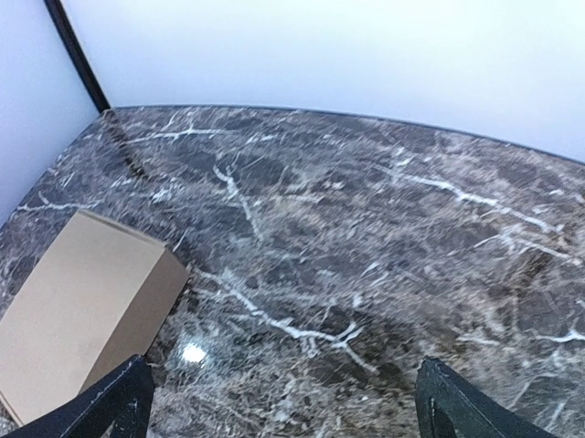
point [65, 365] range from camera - 9 inches
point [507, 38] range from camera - 13 inches
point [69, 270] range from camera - 12 inches
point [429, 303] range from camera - 11 inches
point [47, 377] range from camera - 9 inches
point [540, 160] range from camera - 15 inches
